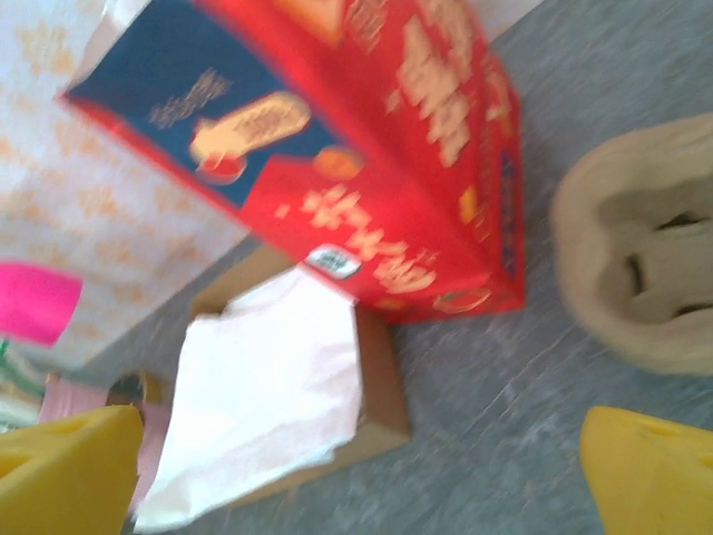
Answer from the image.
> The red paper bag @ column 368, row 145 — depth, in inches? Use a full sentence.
The distance from the camera to the red paper bag @ column 368, row 145 is 7.1 in.
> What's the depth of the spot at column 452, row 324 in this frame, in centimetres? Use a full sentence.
The camera sees the spot at column 452, row 324 at a depth of 33.0 cm.
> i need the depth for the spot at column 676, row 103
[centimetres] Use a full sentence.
Relative to the camera, the spot at column 676, row 103 sits at a depth of 29.5 cm.
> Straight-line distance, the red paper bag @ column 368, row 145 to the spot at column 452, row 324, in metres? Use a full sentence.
The spot at column 452, row 324 lies at a distance from the red paper bag @ column 368, row 145 of about 0.190 m.
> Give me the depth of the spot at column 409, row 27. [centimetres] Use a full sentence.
Looking through the camera, the spot at column 409, row 27 is about 21.3 cm away.
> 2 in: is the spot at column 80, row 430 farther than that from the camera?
Yes
